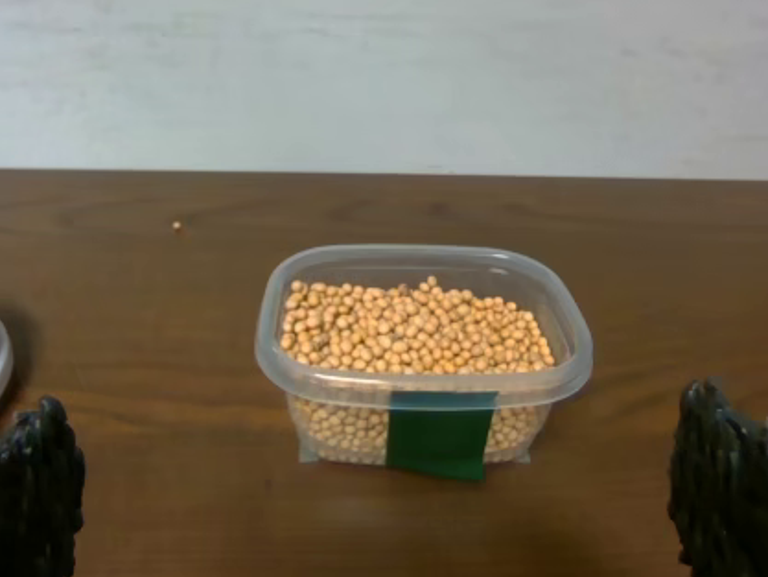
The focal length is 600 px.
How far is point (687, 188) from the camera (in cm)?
61.0
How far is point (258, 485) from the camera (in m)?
0.291
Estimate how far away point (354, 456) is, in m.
0.293
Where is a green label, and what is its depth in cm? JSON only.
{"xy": [435, 447], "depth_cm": 28.0}
